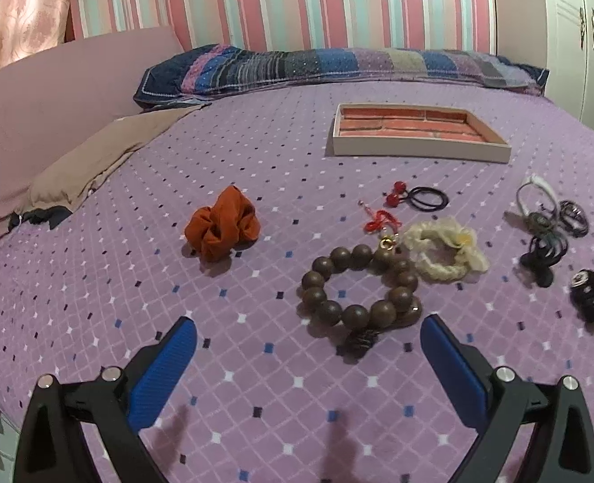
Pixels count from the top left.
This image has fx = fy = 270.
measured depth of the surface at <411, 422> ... 0.144 m
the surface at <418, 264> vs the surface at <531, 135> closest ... the surface at <418, 264>
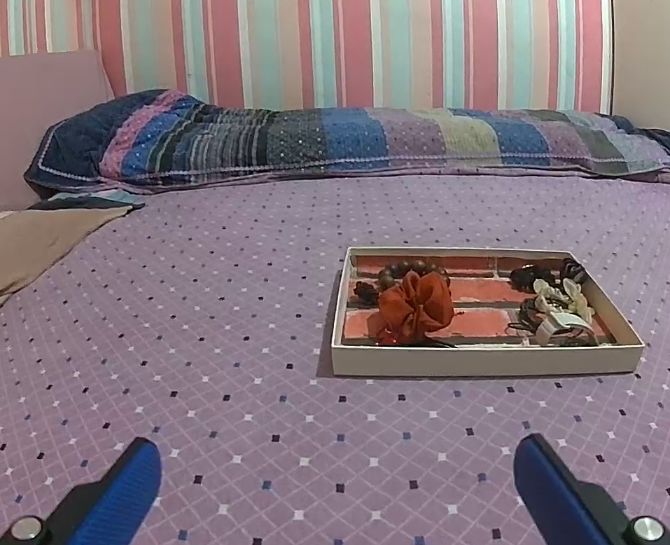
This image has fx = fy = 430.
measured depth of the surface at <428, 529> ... 0.249 m
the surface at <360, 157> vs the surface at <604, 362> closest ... the surface at <604, 362>
